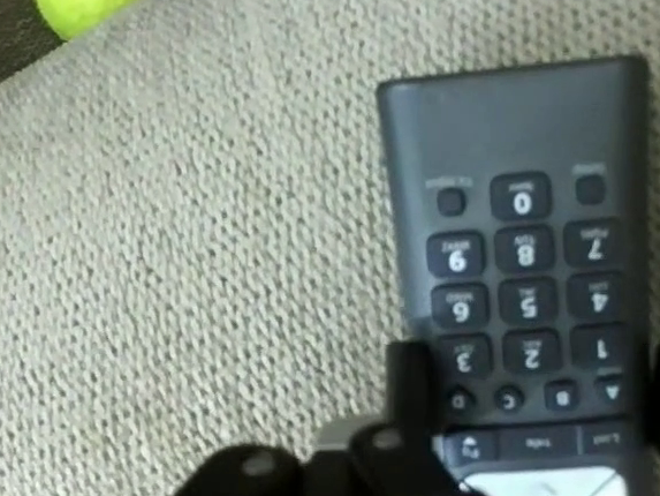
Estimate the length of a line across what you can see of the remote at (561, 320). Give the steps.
Real span ≈ 4.5 cm
Edge pixels: (408, 328), (648, 317)
Apparent span = √((648 − 408)² + (328 − 317)²) = 240 px
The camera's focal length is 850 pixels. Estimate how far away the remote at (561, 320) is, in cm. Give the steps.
Depth = focal length × real span ÷ apparent span = 850 × 4.5 ÷ 240 = 15.9 cm
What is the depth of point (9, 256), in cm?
21.3
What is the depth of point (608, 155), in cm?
14.9
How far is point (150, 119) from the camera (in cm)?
21.3
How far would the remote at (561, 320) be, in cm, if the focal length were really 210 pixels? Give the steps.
Depth = focal length × real span ÷ apparent span = 210 × 4.5 ÷ 240 = 3.9 cm
